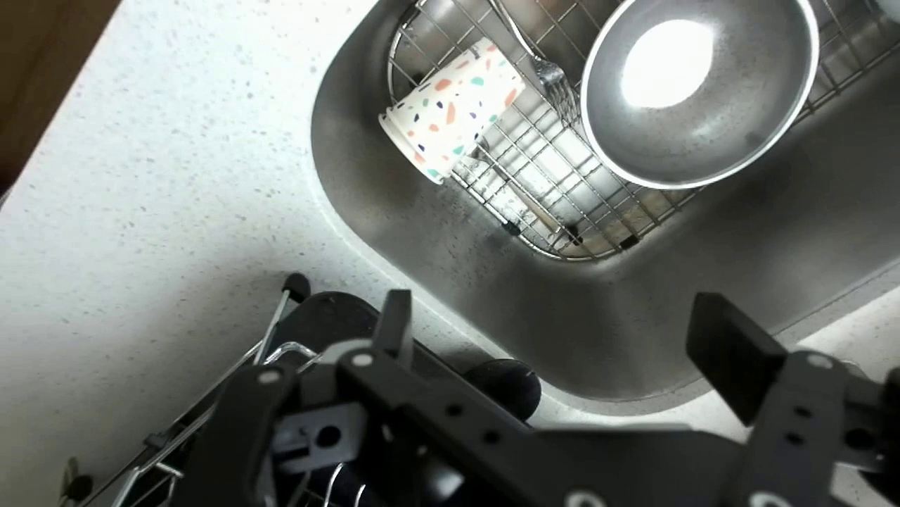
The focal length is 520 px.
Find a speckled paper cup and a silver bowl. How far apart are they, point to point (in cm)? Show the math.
Speckled paper cup: pixel (457, 109), depth ≈ 45.2 cm
Silver bowl: pixel (697, 134), depth ≈ 50.5 cm
Offset in the image plane ≈ 23.5 cm
Depth offset = 50.5 − 45.2 = 5.3 cm
Distance = √(offset in the image plane² + depth offset²) = √(23.5² + 5.3²) = 24.1 cm
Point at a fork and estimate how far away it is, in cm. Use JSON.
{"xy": [555, 84], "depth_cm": 51.5}
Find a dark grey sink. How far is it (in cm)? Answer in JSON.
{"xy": [457, 246], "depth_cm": 50.5}
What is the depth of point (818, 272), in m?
0.442
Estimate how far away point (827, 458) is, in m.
0.081
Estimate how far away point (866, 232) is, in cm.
42.8
